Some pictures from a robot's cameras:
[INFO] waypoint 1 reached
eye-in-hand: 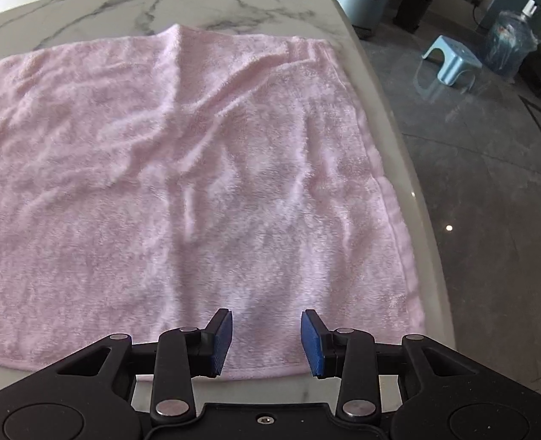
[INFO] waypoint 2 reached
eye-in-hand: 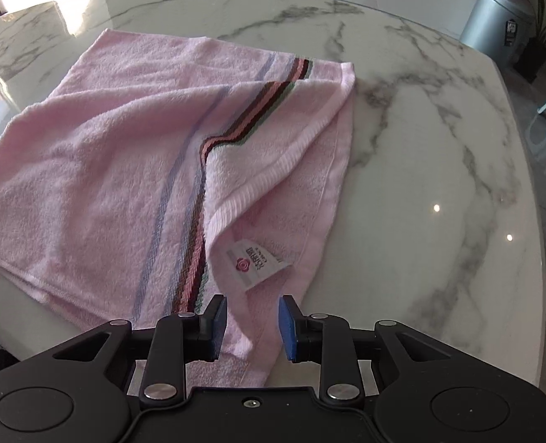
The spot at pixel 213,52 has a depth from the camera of 30.8 cm.
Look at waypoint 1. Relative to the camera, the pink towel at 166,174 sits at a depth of 21.8 cm.
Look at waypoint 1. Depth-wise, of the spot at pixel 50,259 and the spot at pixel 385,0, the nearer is the spot at pixel 50,259.
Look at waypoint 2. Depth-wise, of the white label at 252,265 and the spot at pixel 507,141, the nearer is the white label at 252,265.
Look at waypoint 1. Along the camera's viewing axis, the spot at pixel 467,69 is 108.0 cm out.
